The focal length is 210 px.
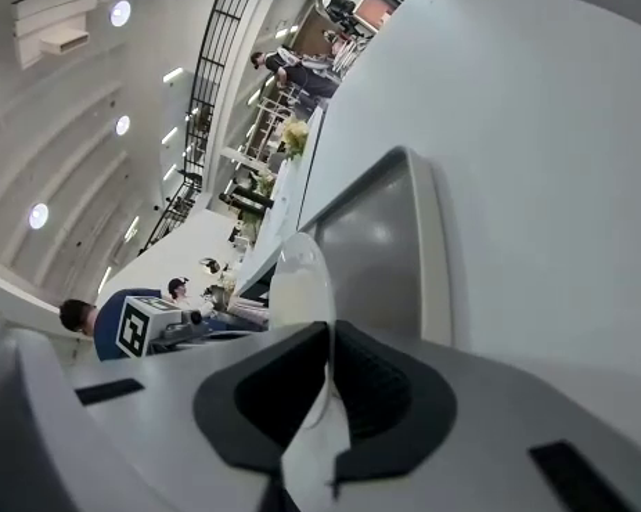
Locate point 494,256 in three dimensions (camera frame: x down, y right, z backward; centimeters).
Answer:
(0.4, 11.4, -11.4)

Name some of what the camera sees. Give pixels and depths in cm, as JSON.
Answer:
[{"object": "tray", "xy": [381, 233], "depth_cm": 21.8}]

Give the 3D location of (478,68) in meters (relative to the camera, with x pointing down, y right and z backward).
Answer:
(-0.199, 0.175, -0.136)

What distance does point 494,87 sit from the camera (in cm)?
12.0

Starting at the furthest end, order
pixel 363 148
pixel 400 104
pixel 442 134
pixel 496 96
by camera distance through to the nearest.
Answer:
1. pixel 363 148
2. pixel 400 104
3. pixel 442 134
4. pixel 496 96

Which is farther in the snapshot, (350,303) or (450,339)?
(350,303)

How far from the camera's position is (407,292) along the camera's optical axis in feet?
0.532

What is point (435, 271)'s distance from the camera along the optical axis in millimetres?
137

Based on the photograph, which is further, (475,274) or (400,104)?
(400,104)

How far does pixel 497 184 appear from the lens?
11.9 cm

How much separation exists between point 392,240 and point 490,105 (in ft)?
0.532

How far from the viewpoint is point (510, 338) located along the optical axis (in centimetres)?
9.4

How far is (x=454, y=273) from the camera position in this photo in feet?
0.458

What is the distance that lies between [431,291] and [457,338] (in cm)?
3.8

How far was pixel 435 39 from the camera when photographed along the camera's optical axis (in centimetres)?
20.7

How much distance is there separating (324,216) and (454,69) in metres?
0.296

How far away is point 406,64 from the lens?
278 mm

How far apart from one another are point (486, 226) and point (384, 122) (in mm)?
270
